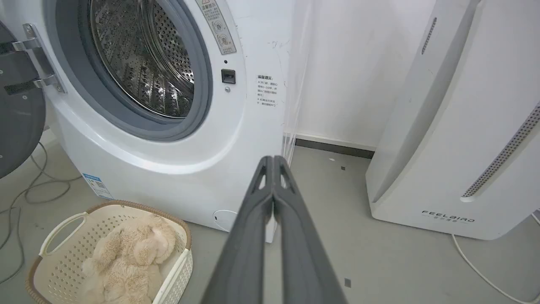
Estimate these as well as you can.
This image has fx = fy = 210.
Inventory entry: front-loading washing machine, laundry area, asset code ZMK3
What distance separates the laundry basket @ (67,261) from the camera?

0.454 meters.

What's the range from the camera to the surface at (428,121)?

0.469 meters.

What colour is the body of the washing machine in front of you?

White

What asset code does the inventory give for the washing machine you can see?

The inventory gives the washing machine's asset code as ZMK3.

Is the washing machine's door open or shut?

Open

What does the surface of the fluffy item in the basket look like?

It looks soft and fuzzy, like plush.

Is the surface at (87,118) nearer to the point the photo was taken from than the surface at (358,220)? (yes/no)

Yes.

